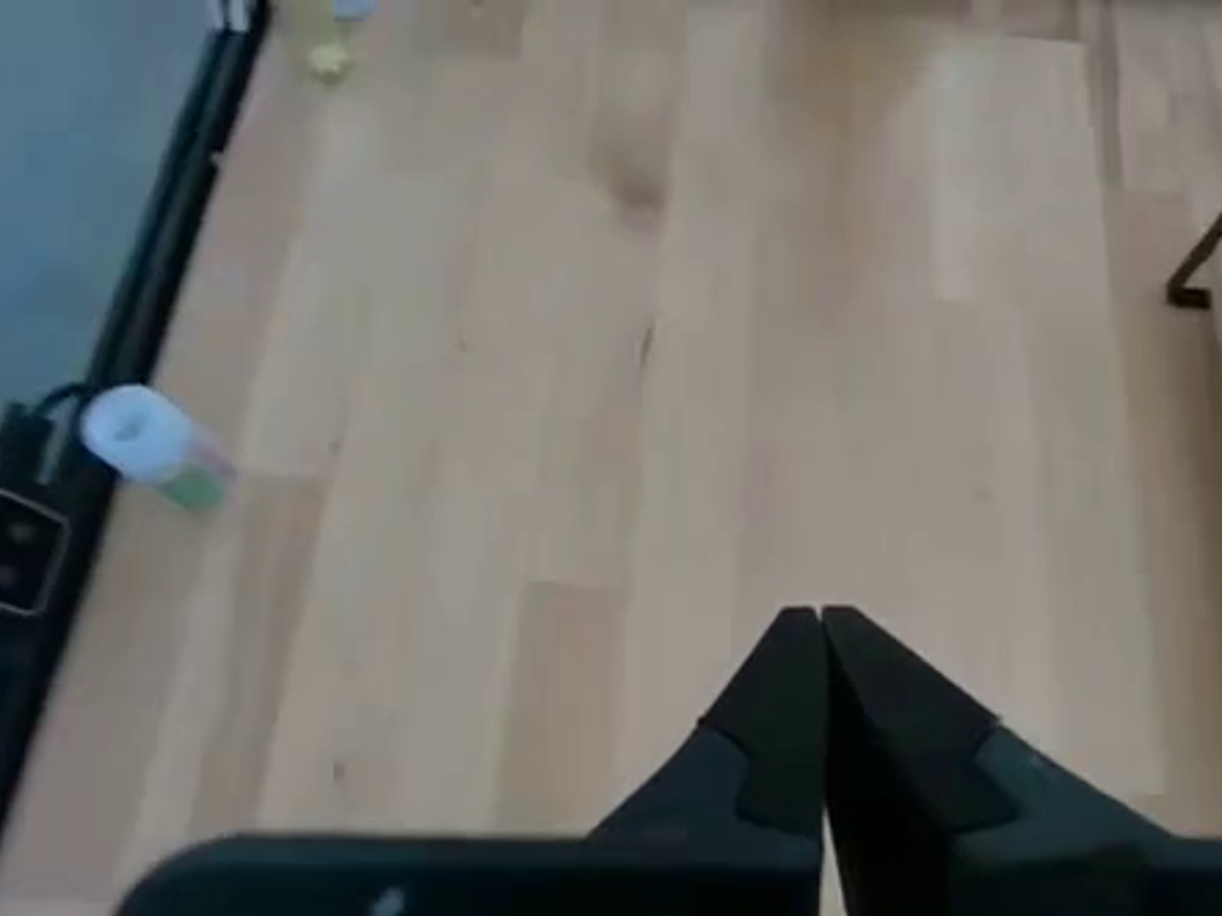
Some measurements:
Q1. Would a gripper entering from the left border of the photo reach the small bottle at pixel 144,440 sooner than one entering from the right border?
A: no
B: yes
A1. B

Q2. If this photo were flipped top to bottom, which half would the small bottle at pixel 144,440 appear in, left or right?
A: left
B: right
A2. A

